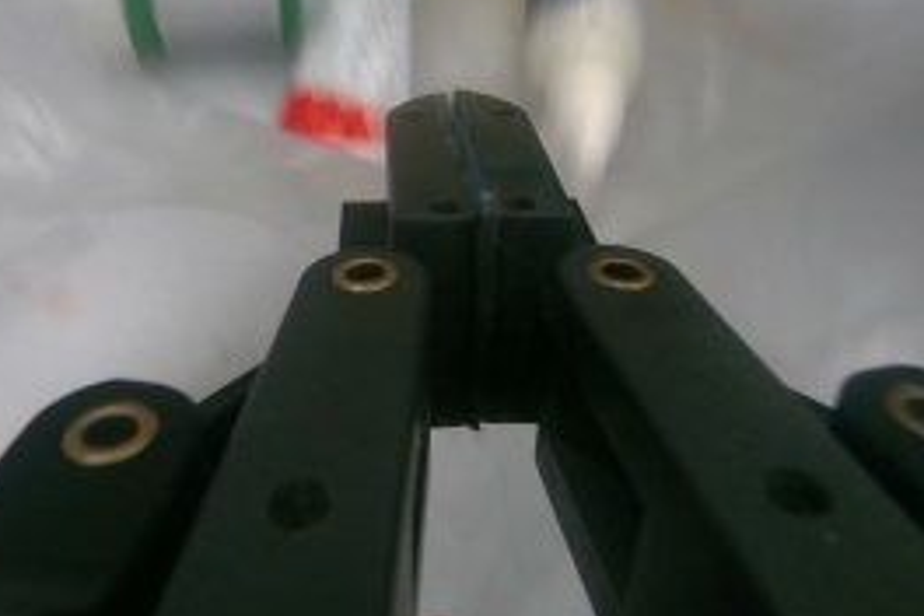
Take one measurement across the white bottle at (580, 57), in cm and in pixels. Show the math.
Real size ≈ 3.4 cm
Edges: (526, 57), (638, 57)
Size in the image = 638 − 526 = 112 px
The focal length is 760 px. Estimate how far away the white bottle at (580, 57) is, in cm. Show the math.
Distance = focal length × real size / size in the image = 760 × 3.4 / 112 = 23.1 cm
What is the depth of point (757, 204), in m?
0.194
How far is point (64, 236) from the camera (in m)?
0.168
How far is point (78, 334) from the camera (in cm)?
15.5
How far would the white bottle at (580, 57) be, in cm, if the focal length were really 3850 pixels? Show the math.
Distance = focal length × real size / size in the image = 3850 × 3.4 / 112 = 116.9 cm
